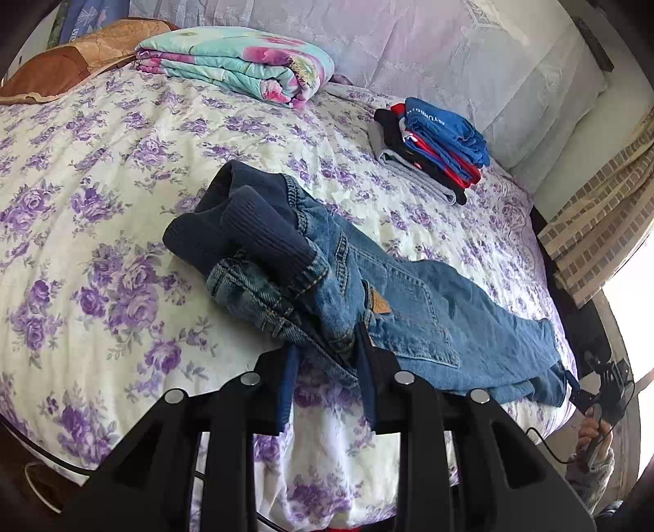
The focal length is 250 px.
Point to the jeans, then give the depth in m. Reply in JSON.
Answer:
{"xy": [388, 295], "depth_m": 0.197}

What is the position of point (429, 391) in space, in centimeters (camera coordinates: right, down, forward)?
(3.3, 3.8, 6.7)

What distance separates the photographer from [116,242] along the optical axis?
12.8 centimetres

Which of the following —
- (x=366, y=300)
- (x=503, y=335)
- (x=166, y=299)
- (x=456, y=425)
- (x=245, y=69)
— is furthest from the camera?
(x=245, y=69)

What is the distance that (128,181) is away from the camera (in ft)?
0.523

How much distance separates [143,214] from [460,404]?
21.8cm

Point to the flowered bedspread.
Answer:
(102,172)

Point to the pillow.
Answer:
(469,53)

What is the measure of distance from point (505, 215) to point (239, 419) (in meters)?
1.044

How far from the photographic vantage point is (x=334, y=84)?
0.659 m

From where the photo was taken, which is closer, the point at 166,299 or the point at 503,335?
the point at 166,299

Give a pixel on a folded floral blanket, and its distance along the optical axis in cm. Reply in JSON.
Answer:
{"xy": [237, 61], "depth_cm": 34.3}

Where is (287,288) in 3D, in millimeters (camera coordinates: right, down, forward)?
(-16, 8, 107)

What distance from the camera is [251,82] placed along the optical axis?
0.366 metres

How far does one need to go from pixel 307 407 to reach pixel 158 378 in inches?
3.65

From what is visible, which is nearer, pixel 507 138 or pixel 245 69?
pixel 245 69

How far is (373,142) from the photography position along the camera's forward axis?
19.67 inches

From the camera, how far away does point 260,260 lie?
10.8 cm

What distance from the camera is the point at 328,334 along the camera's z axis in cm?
10.5

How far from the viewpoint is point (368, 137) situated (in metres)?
0.561

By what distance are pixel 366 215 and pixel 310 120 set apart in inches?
9.99
